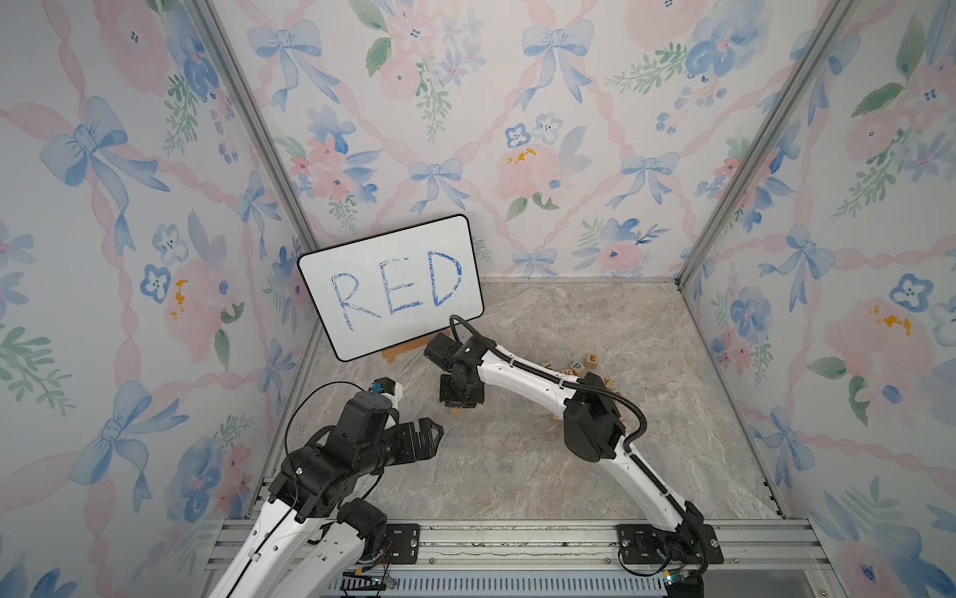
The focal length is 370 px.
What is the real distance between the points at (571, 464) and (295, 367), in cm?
80.7
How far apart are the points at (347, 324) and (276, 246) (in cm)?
30.8
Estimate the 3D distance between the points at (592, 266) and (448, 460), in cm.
76.6
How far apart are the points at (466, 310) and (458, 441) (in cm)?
36.9
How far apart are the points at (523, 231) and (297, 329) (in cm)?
73.1
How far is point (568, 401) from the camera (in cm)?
58.6
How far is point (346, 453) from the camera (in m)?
0.514
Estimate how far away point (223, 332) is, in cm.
76.7
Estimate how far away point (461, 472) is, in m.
0.852
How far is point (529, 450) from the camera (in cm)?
88.4
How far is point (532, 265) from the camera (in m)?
1.236
